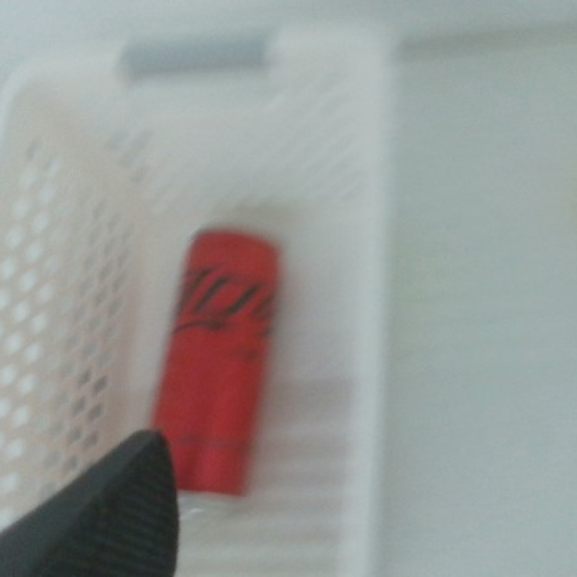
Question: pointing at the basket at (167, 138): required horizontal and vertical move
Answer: Approximately 114 mm left and 9 mm up.

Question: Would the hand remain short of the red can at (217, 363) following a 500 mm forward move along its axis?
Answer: No

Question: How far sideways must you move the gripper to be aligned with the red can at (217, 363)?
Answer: That's 81 mm left.

